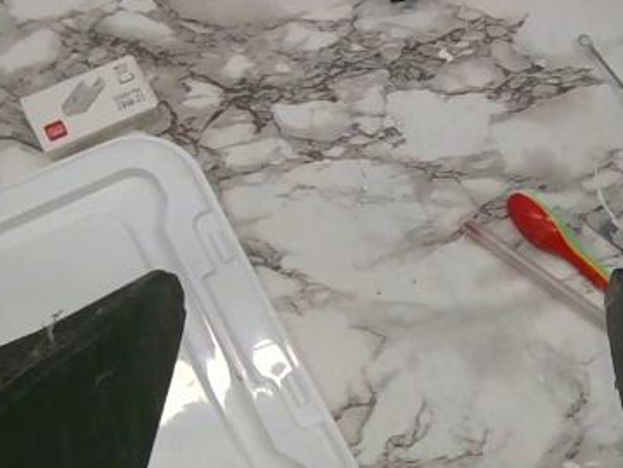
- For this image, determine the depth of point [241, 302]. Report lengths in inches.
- 13.7in, roughly.
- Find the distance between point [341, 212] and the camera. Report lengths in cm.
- It's 37.5cm away.
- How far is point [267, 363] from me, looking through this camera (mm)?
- 342mm from the camera.
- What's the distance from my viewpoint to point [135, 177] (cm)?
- Roughly 36.6cm from the viewpoint.
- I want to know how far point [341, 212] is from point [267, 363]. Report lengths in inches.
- Close to 3.3in.
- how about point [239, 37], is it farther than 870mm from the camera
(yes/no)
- no
